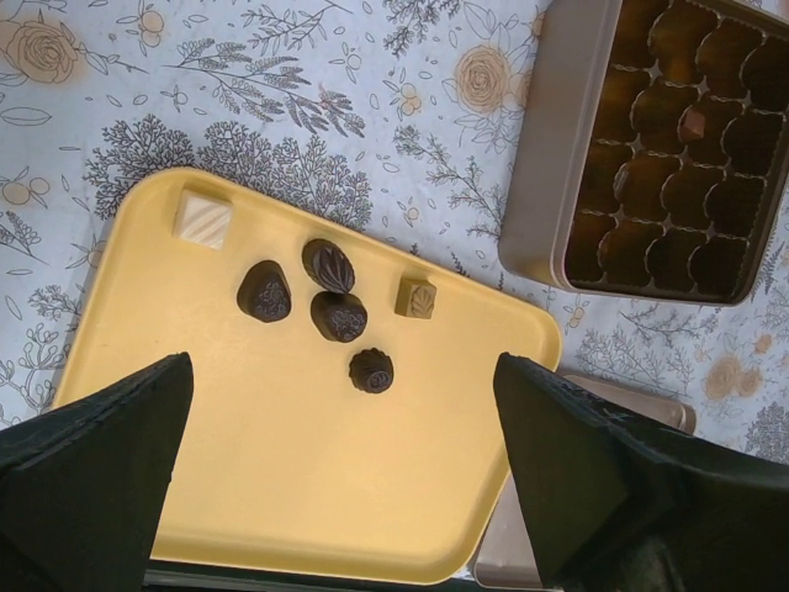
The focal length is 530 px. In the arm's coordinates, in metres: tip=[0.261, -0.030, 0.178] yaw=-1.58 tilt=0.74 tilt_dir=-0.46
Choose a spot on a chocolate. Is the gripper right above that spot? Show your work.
Chocolate: at (261, 296)
Spot straight below the gripper: (242, 274)
Offset right in the image ≈ 0.008 m
Offset up in the image ≈ -0.011 m
Image right, in the arm's axes = (cos(yaw), sin(yaw)) = (cos(-1.58), sin(-1.58)) = (-0.009, -1.000)
Image up, in the arm's axes = (-sin(yaw), cos(yaw)) = (1.000, -0.009)
Move = offset right × image right + offset up × image up = 0.008 × (-0.009, -1.000) + (-0.011) × (1.000, -0.009) = (-0.011, -0.008) m
New position = tip + move = (0.261, -0.030) + (-0.011, -0.008) = (0.250, -0.038) m
Distance to move = √((-0.011)² + (-0.008)²) = 0.014 m
Lined up (within 0.02 m)? 0.014 < 0.02, so yes
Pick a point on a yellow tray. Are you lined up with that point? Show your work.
Yellow tray: at (338, 481)
Spot straight below the gripper: (242, 274)
Offset right in the image ≈ 0.058 m
Offset up in the image ≈ -0.145 m
Image right, in the arm's axes = (cos(yaw), sin(yaw)) = (cos(-1.58), sin(-1.58)) = (-0.009, -1.000)
Image up, in the arm's axes = (-sin(yaw), cos(yaw)) = (1.000, -0.009)
Move = offset right × image right + offset up × image up = 0.058 × (-0.009, -1.000) + (-0.145) × (1.000, -0.009) = (-0.146, -0.057) m
New position = tip + move = (0.261, -0.030) + (-0.146, -0.057) = (0.115, -0.087) m
Distance to move = √((-0.146)² + (-0.057)²) = 0.157 m
Lined up (within 0.02 m)? 0.157 ≥ 0.02, so no
